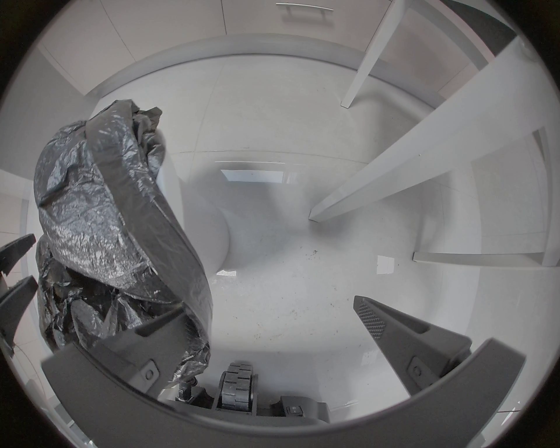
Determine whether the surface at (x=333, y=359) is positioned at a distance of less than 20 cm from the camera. No
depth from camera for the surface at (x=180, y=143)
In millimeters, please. Around 327 mm
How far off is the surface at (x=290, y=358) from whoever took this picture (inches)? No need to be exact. Around 12 in
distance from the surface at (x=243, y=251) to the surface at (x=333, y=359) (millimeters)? Around 379 mm
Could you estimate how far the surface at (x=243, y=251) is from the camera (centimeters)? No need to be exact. Around 32 cm
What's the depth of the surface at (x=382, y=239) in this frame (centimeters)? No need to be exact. Around 34 cm
